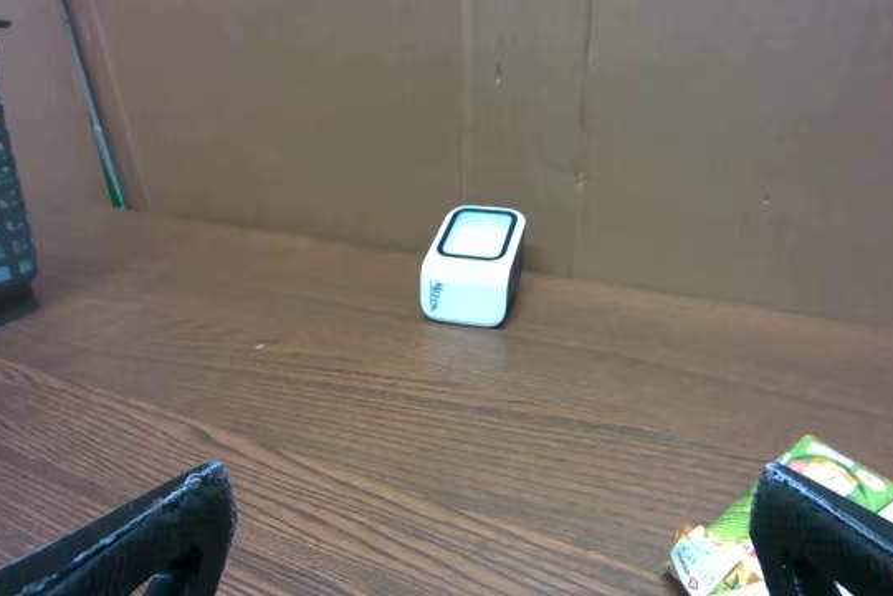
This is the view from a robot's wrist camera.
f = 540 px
The horizontal offset in the image from the tool tip to the green packet at (812, 457) is 18.5 cm right.
Ignoring sideways offset, the green packet at (812, 457) is ahead of the fingertips along the tool axis by 16.9 cm.
